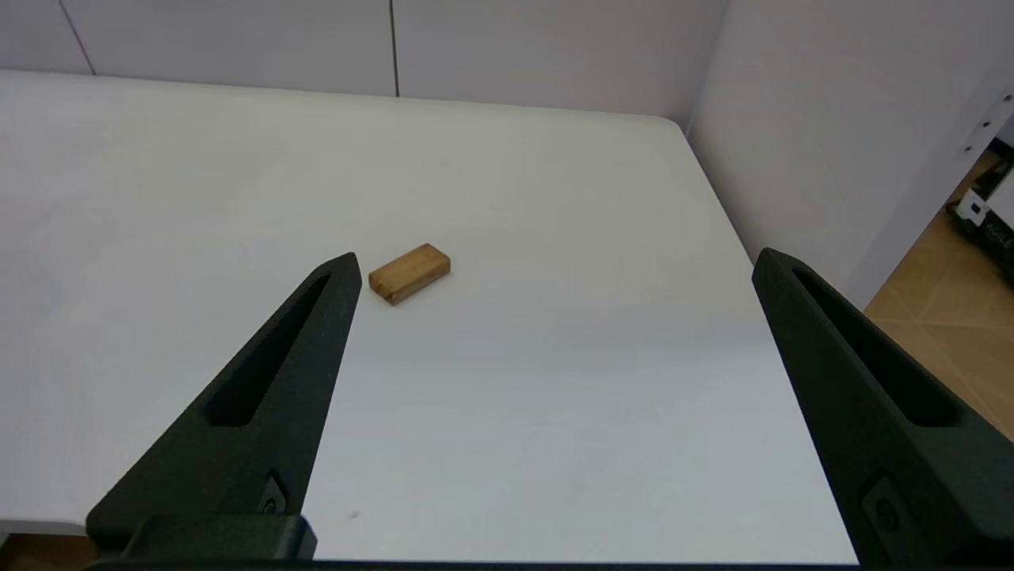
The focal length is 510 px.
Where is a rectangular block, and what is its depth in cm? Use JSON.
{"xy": [406, 274], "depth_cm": 39.1}
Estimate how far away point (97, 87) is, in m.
0.649
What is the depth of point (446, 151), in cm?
58.1
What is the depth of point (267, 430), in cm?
7.5
